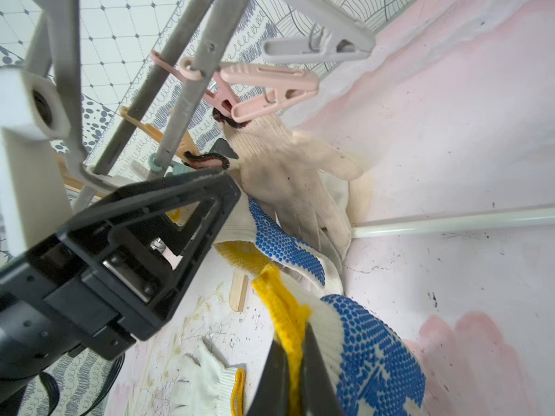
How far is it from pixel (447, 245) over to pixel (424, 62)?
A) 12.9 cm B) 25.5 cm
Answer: B
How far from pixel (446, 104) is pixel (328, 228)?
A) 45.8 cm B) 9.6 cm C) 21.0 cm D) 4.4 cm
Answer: C
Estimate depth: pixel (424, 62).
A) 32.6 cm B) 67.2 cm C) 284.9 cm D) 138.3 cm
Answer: A
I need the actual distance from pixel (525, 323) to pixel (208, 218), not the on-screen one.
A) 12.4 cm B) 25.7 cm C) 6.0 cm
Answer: B
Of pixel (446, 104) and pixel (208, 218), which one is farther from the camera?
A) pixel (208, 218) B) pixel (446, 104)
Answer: B
